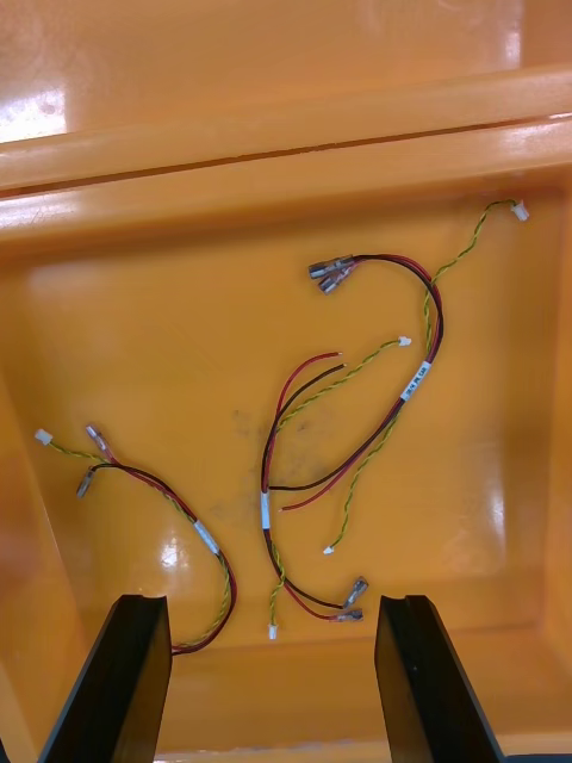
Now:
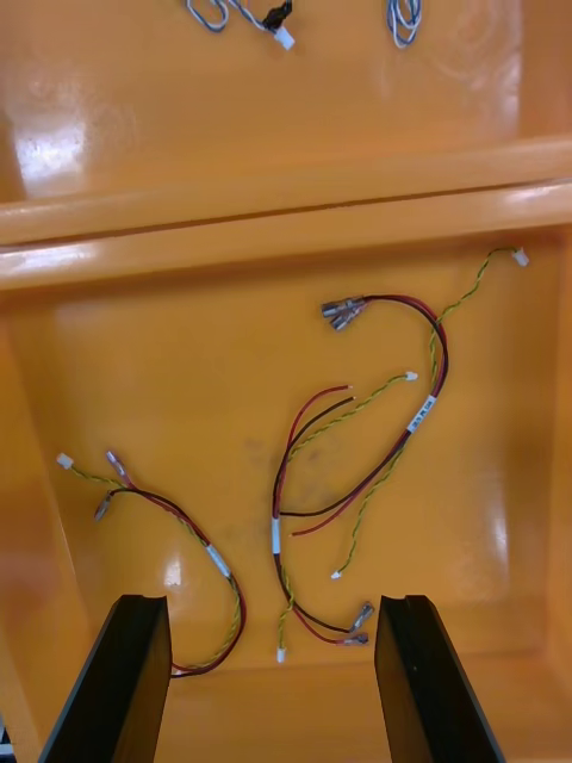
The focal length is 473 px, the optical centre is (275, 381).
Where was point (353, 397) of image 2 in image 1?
[343, 364]
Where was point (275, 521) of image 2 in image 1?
[265, 495]
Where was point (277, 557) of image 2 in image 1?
[266, 532]
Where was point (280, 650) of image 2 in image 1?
[272, 627]
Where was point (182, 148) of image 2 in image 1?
[157, 96]
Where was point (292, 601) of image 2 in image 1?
[283, 577]
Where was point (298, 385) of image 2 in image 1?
[286, 352]
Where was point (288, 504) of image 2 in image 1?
[278, 478]
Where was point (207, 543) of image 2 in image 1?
[195, 519]
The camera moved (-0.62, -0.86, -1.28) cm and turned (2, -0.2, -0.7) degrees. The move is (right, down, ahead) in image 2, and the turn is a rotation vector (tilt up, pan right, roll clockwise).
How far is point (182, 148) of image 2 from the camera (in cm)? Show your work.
In image 1: (157, 96)
Lens distortion: small
Corrected for the turn = (157, 96) rotated by (-2, 0.2, 0.7) degrees = (164, 117)
Parallax in y = 117 − 148 = -31 px
Pixels from centre = 117 − 381 = -264 px
Depth = (focal length × move down − pixels from centre × move ahead) ÷ parallax = (473 × (-0.86) − (-264) × (-1.28)) ÷ (-31) = (-406.78 − 337.92) ÷ (-31) = -744.7 ÷ (-31) = 24.0 cm
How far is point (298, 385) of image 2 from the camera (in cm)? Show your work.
In image 1: (286, 352)
Lens distortion: small
Corrected for the turn = (286, 352) rotated by (-2, 0.2, 0.7) degrees = (288, 369)
Parallax in y = 369 − 385 = -16 px
Pixels from centre = 369 − 381 = -12 px
Depth = (focal length × move down − pixels from centre × move ahead) ÷ parallax = (473 × (-0.86) − (-12) × (-1.28)) ÷ (-16) = (-406.78 − 15.36) ÷ (-16) = -422.14 ÷ (-16) = 26.4 cm
